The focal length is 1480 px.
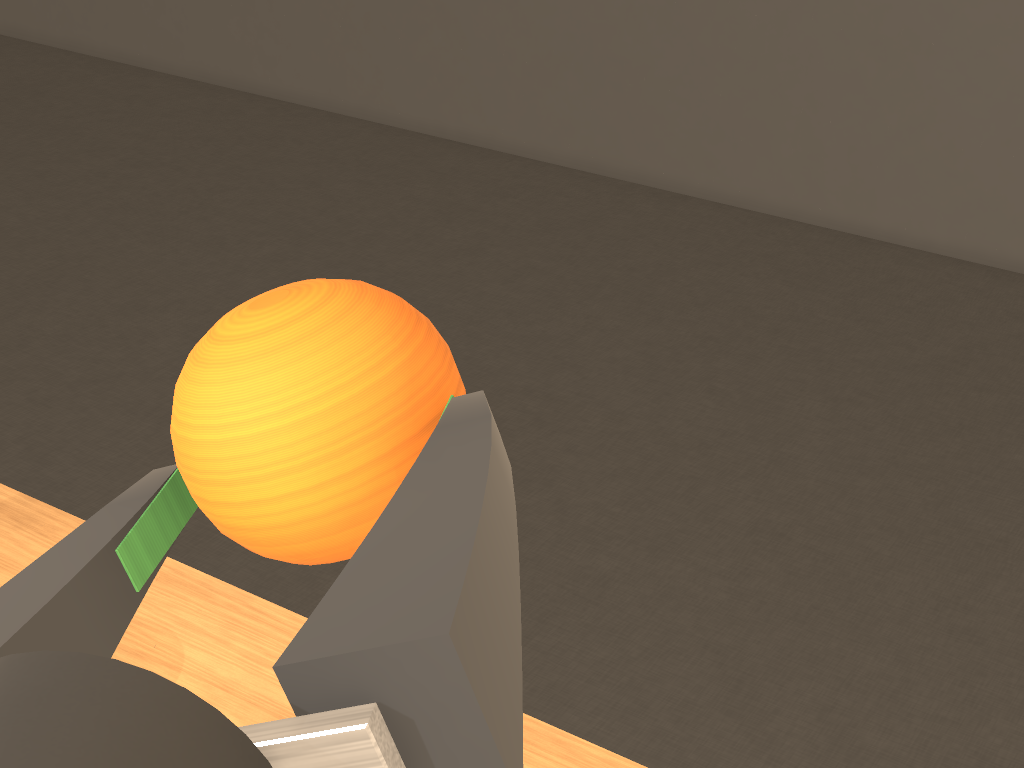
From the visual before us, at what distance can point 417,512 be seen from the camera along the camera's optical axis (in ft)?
0.912

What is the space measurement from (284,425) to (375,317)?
33mm

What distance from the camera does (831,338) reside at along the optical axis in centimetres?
317.8

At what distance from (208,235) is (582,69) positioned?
1.140 metres

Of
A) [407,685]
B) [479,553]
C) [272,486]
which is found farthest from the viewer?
[272,486]

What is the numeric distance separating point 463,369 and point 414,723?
109.19 inches

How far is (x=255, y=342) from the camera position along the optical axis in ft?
1.072

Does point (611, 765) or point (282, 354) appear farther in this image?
point (611, 765)

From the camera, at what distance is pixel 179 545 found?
239.1cm

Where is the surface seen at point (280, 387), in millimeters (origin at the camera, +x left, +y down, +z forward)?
(50, 1, 319)

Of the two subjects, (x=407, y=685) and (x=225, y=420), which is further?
(x=225, y=420)

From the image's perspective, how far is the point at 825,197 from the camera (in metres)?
3.769

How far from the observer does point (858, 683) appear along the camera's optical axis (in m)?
2.106

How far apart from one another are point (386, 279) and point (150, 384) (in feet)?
2.317

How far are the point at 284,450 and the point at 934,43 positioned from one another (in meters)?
3.413

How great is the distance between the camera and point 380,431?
322 millimetres

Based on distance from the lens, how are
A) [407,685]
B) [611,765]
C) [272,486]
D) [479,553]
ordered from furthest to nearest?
[611,765], [272,486], [479,553], [407,685]

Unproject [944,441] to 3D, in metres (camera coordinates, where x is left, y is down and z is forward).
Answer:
(-0.810, 0.108, 2.768)

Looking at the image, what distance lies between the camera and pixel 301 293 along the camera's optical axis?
33.9 centimetres

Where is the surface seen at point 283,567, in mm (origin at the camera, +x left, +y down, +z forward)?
(362, 290, 2340)

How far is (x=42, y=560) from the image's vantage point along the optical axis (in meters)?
0.324

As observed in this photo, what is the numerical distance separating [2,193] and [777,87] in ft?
6.680
